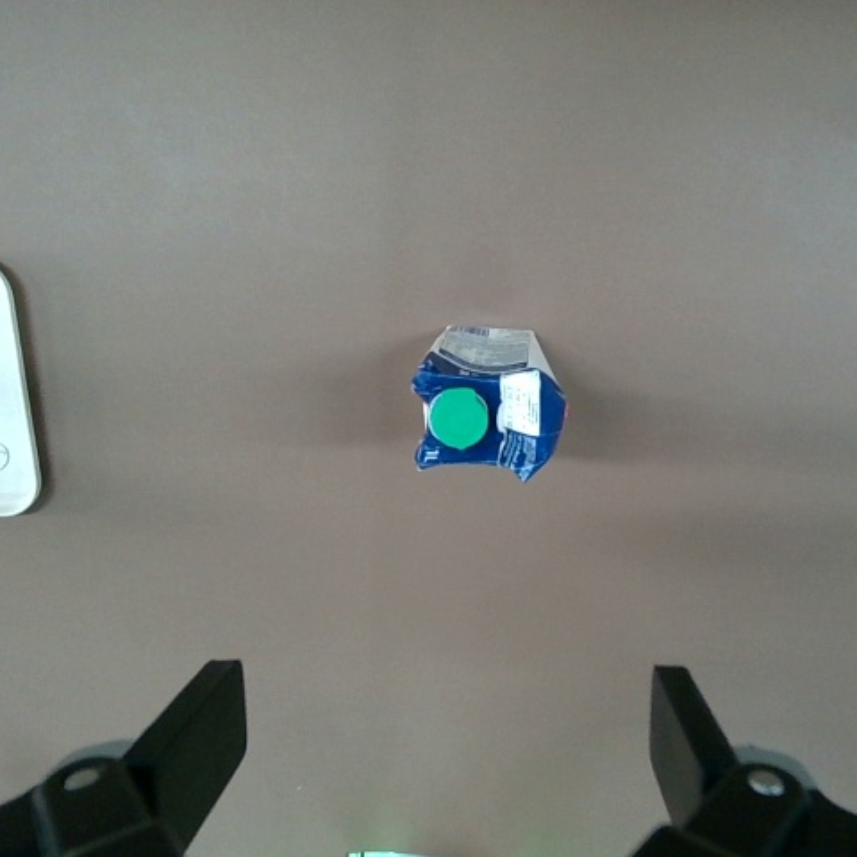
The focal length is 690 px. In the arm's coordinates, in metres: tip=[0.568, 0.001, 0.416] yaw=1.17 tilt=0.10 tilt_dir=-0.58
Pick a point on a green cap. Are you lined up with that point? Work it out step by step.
Green cap: pixel (457, 411)
Where the gripper would land: (484, 454)
Offset right in the image ≈ -0.014 m
Offset up in the image ≈ 0.026 m
Image right, in the arm's axes = (cos(yaw), sin(yaw)) = (cos(1.17), sin(1.17)) = (0.390, 0.921)
Image up, in the arm's axes = (-sin(yaw), cos(yaw)) = (-0.921, 0.390)
Move = offset right · image right + offset up · image up = -0.014 · (0.390, 0.921) + 0.026 · (-0.921, 0.390) = (-0.029, -0.003) m
Goal = tip + move = (0.568, 0.001) + (-0.029, -0.003) = (0.539, -0.002) m
Distance to move = √((-0.029)² + (-0.003)²) = 0.029 m
Lined up (within 0.02 m)? 0.029 ≥ 0.02, so no
